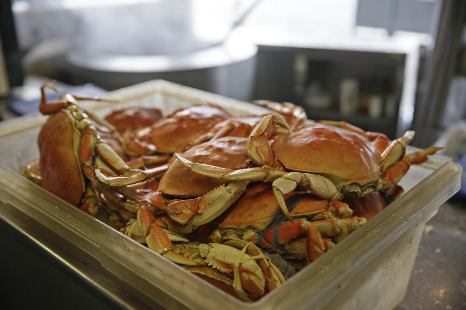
Along whichever side is longest, how long is the cooked dungeness crab at 319,161, in mm? Number only. -> 376
who is bigger, the crab claw at 235,267 or the glossy crab shell at 268,207? -> glossy crab shell
Let me know the depth of the cooked dungeness crab at 319,161. (in mm) Number only. -> 895
